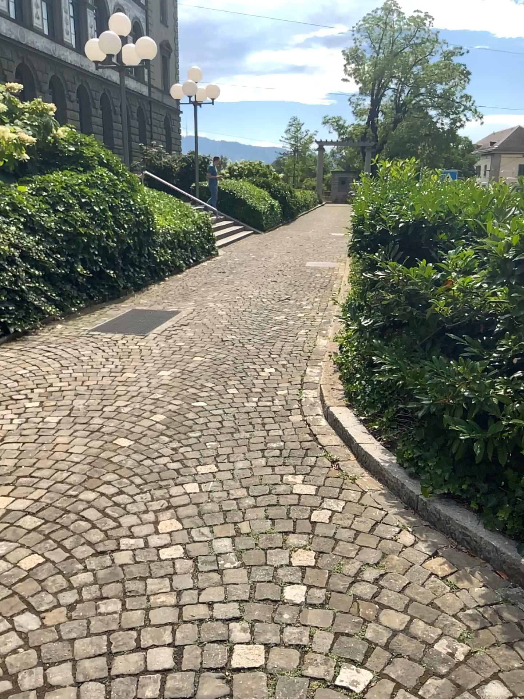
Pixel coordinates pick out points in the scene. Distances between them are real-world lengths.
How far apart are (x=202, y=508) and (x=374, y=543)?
82cm

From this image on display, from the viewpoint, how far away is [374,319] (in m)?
3.81

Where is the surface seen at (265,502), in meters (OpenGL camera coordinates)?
(0.02, -0.77, -2.80)

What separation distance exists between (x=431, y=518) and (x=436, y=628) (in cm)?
69

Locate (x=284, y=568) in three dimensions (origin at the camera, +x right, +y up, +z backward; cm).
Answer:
(9, -88, -227)

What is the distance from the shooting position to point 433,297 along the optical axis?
3045mm

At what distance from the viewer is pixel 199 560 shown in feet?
7.68

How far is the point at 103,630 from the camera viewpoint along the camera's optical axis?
6.35ft

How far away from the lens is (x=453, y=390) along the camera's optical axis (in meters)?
2.76

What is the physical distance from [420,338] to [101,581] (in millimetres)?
2076

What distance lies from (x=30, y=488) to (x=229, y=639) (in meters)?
1.46

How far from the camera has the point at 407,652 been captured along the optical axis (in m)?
1.84

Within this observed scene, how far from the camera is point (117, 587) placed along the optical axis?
2.16 m

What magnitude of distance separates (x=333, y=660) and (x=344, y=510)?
926 millimetres

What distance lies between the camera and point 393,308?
3.63 metres

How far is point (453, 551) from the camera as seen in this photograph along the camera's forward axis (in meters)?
2.36

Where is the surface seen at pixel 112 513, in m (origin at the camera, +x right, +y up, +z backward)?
(-0.69, -0.79, -2.68)
